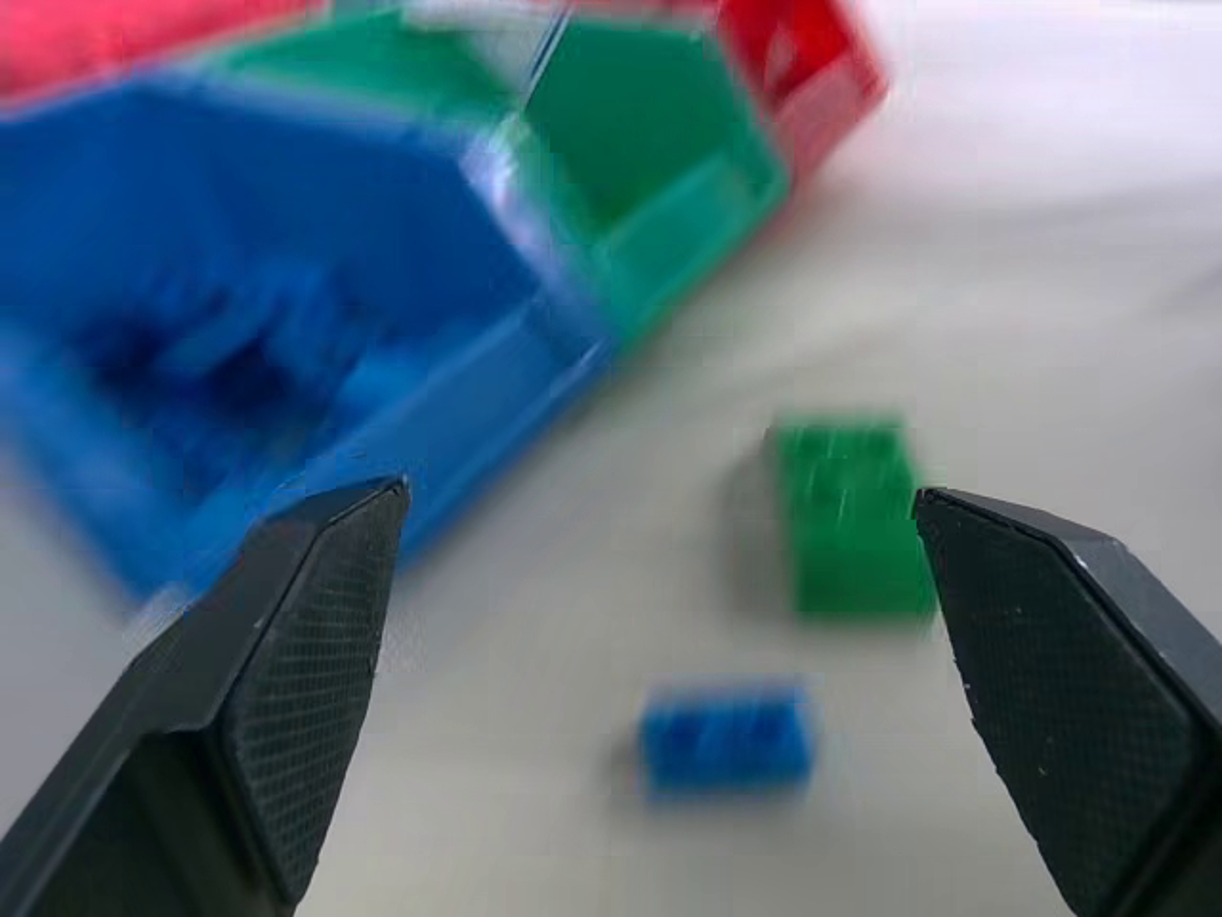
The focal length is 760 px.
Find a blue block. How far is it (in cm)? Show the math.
Pixel: (728, 740)
Edge pixels: (638, 749), (813, 732)
Apparent span = sqrt((813 - 638)^2 + (749 - 732)^2) = 176 px
Actual span ≈ 3.3 cm
Distance from the camera = focal length * actual span / apparent span = 760 * 3.3 / 176 = 14.2 cm
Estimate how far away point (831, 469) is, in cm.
18.6
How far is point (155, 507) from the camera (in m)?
0.140
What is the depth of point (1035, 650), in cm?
7.5
